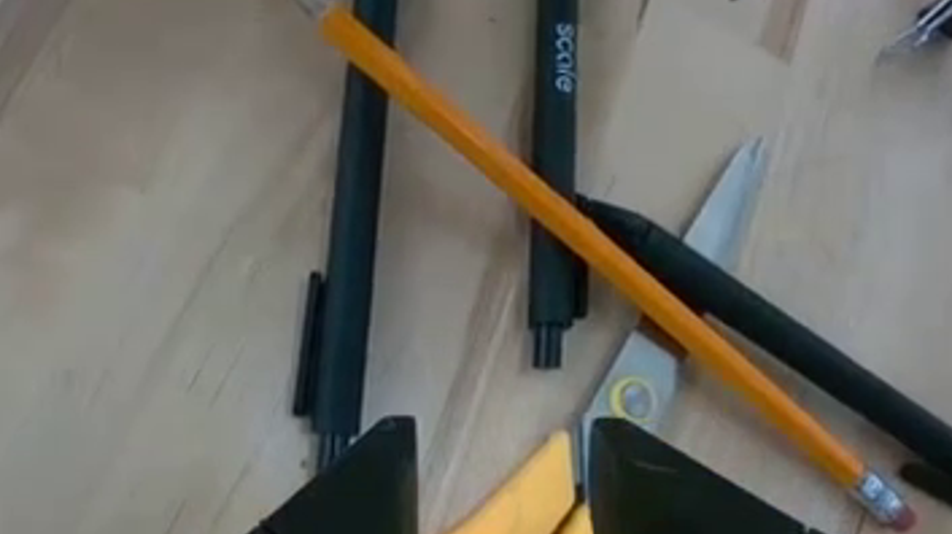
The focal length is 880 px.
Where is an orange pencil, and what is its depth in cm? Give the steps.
Position in the image: (583, 235)
Edges: (322, 14), (909, 522)
Span in pixels = √((909 − 322)² + (522 − 14)²) = 776 px
Actual span ≈ 17.9 cm
Depth = focal length × actual span / span in pixels = 880 × 17.9 / 776 = 20.3 cm
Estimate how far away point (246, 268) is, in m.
0.180
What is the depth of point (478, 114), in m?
0.204
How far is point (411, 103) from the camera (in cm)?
18.1
